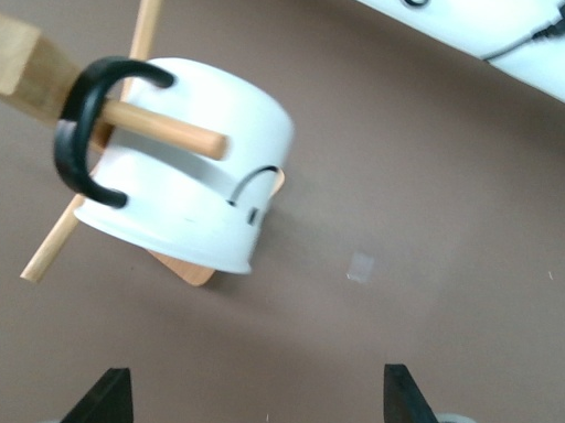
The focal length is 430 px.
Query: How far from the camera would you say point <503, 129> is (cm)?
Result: ~49.3cm
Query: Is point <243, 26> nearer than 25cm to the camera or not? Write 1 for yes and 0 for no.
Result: 0
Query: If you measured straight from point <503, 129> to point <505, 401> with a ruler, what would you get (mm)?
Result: ~307mm
